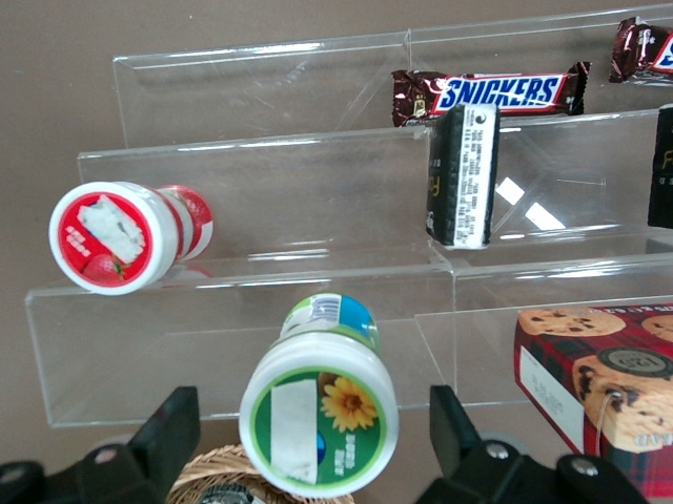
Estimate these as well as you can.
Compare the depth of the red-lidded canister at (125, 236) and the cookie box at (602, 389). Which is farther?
red-lidded canister

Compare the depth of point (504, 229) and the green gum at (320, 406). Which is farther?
point (504, 229)

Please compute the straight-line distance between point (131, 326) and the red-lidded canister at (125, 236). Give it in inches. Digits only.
2.4

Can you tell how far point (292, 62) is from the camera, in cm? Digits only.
33.8

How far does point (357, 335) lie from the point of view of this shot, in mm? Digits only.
158

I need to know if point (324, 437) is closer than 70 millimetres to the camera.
no

